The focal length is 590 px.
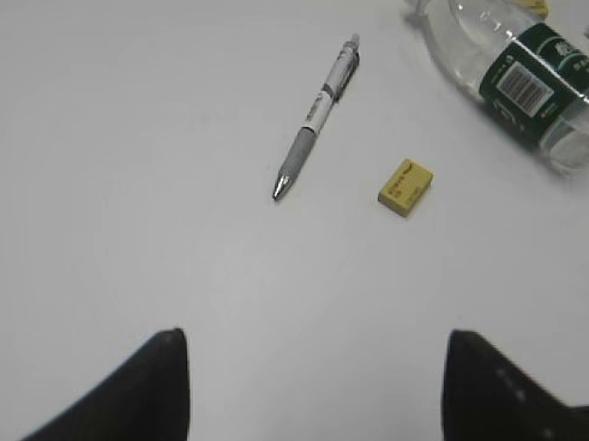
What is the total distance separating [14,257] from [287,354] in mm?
174

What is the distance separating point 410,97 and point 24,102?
0.27 meters

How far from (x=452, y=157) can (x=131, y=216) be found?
212mm

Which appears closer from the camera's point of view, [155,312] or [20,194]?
[155,312]

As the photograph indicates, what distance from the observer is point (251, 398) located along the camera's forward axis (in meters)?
0.32

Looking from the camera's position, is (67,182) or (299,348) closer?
(299,348)

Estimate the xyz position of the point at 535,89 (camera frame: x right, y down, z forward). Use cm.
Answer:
(14.6, -8.0, 35.8)

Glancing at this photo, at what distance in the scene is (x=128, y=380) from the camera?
95 millimetres

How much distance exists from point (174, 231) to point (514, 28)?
24.9cm

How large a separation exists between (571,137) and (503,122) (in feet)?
0.18

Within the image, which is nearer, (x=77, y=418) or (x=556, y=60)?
(x=77, y=418)

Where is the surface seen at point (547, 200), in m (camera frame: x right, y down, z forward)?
(0.161, -0.013, 0.376)

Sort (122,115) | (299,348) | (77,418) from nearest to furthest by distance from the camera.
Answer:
(77,418)
(299,348)
(122,115)

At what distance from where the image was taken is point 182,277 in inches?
13.87

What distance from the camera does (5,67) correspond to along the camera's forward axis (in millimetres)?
425

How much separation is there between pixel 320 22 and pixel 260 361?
260 mm

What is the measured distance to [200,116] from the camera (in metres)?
0.41

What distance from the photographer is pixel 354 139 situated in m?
0.40

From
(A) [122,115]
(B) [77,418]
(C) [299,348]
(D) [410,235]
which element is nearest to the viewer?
(B) [77,418]

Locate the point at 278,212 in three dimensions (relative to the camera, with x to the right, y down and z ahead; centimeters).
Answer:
(-1.0, -0.5, 37.2)

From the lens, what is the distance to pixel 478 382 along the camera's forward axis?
0.320 ft

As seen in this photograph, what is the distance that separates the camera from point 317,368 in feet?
1.08

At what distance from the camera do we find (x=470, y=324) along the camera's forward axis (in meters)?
0.34
